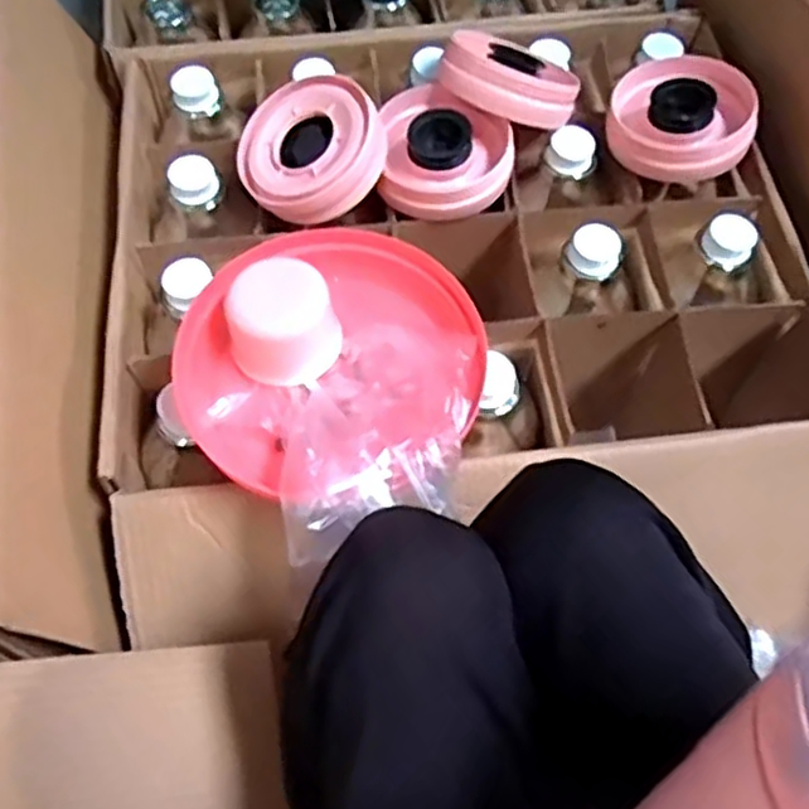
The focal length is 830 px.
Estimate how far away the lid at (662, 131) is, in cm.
78.1
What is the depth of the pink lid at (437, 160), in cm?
76.5
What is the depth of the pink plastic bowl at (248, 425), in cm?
62.2
